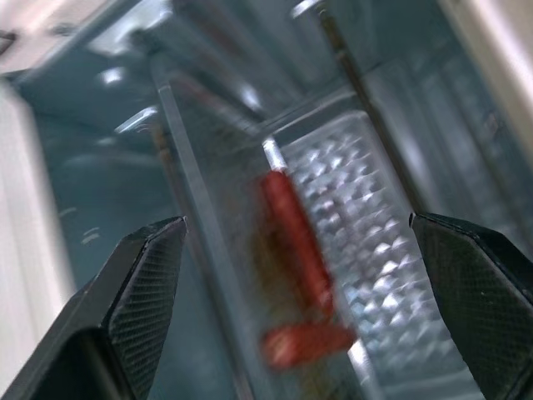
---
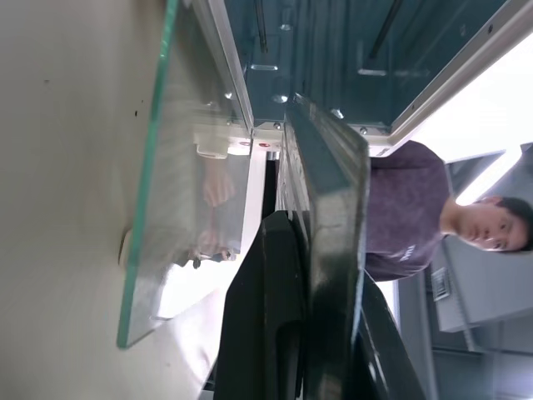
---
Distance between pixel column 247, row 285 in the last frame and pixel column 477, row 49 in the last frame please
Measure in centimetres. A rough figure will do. 22 cm.
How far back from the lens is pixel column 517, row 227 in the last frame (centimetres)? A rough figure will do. 90 cm.
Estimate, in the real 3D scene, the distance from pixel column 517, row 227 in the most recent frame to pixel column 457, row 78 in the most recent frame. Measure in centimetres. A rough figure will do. 89 cm.
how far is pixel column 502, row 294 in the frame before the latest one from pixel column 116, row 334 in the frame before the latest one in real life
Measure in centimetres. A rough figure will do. 7 cm.
